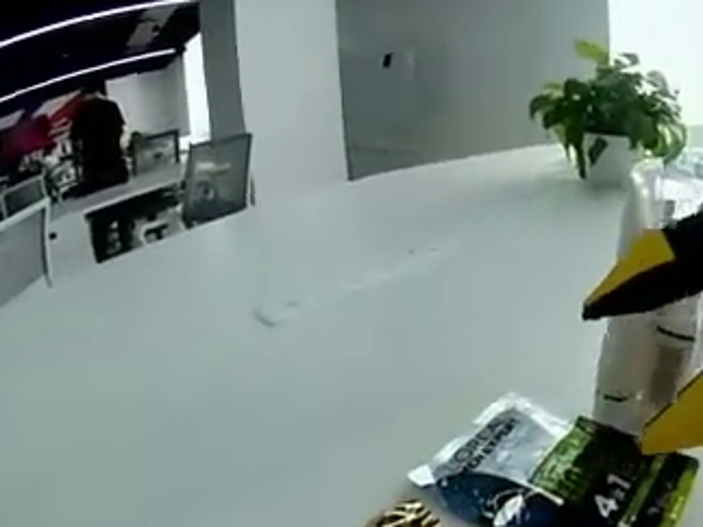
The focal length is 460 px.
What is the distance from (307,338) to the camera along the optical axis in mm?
468

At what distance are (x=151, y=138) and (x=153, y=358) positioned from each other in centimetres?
373.6

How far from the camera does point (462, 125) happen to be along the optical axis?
10.040ft

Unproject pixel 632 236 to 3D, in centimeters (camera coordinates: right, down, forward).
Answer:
(15.1, -1.9, 21.8)

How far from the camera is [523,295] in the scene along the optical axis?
48.5 cm

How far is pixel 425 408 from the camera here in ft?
1.099

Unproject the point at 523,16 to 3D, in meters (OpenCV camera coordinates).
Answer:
(0.969, -1.586, 2.439)

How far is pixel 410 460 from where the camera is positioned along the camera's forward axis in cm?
28.6

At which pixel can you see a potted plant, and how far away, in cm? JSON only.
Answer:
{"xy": [608, 105], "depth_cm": 86.7}

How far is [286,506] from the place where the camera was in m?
0.264

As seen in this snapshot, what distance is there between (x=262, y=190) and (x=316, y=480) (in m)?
2.866

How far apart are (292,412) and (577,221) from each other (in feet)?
1.971

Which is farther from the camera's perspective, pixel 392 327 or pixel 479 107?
pixel 479 107

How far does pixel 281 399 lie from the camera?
376 millimetres

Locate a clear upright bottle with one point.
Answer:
(651, 356)

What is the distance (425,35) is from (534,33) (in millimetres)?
896

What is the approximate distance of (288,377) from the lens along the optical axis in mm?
406

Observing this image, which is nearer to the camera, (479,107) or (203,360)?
(203,360)

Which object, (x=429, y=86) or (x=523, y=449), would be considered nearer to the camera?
(x=523, y=449)

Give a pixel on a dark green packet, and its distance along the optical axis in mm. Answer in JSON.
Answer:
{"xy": [612, 482], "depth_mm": 225}
